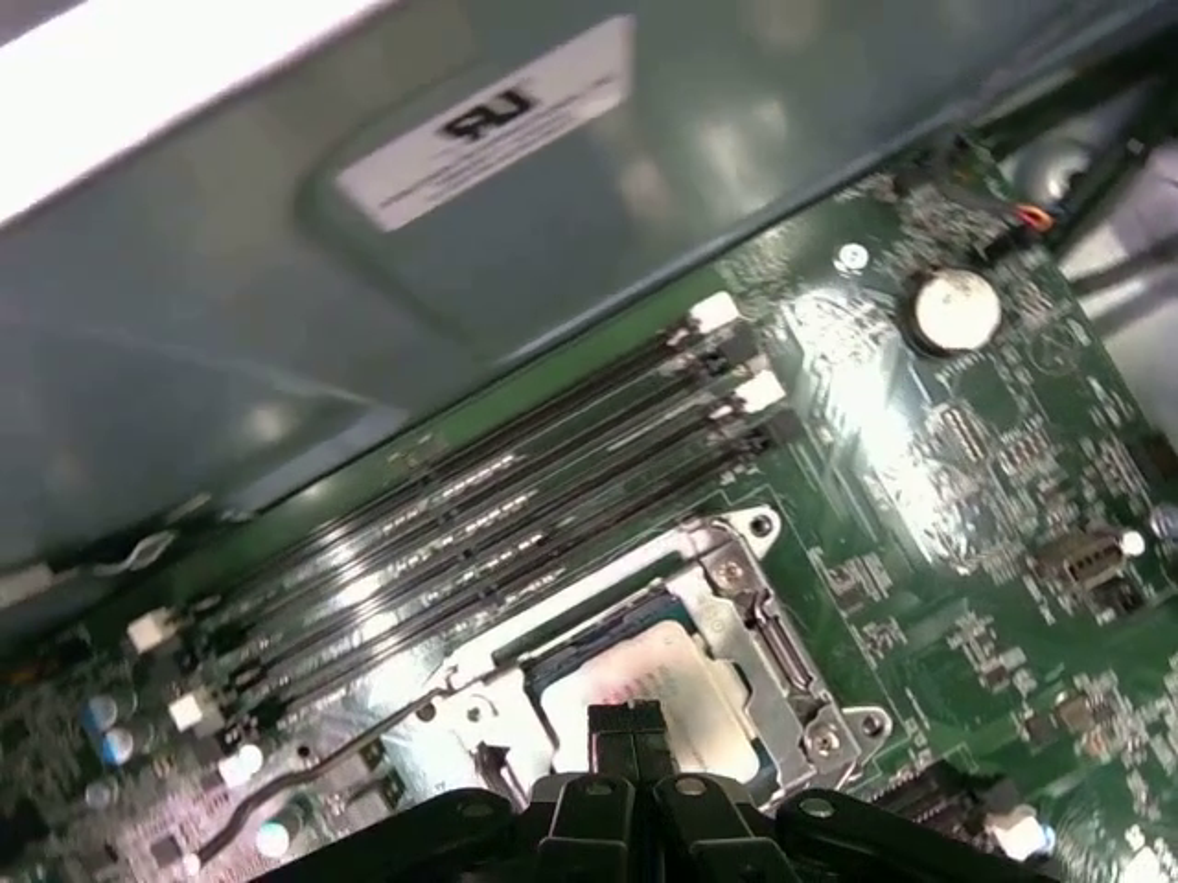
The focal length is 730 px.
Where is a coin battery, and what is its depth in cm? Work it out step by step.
Pixel: (956, 308)
Edge pixels: (906, 313), (1002, 313)
Span in the image = 1002 - 906 = 96 px
Physical span ≈ 2.2 cm
Depth = focal length × physical span / span in the image = 730 × 2.2 / 96 = 16.7 cm
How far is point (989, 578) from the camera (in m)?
0.18
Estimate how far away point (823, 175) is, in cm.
16.9
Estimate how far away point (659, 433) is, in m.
0.18
